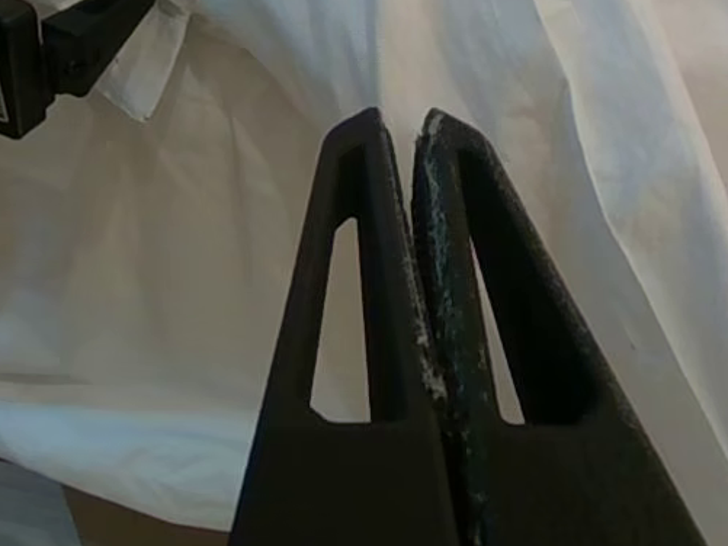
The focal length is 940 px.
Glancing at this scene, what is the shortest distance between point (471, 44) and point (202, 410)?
1.005 feet

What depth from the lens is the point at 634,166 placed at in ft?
0.872

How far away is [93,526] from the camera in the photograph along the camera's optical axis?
73.4 centimetres

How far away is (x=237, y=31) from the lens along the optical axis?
335 millimetres

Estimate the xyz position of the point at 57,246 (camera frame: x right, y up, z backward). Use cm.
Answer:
(-15.9, 1.4, -48.2)

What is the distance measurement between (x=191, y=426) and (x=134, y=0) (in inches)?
10.29

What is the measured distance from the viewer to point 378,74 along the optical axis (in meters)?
0.287

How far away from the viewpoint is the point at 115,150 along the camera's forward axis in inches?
17.15

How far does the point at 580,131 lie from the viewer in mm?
268

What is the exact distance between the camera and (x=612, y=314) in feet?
0.913

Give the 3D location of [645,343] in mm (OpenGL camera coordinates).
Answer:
(81, -20, -276)

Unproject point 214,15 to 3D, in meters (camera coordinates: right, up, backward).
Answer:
(-0.055, 0.094, -0.332)

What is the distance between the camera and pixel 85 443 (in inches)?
20.61

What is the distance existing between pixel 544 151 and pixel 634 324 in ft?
0.186

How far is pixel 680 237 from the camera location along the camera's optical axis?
0.869ft
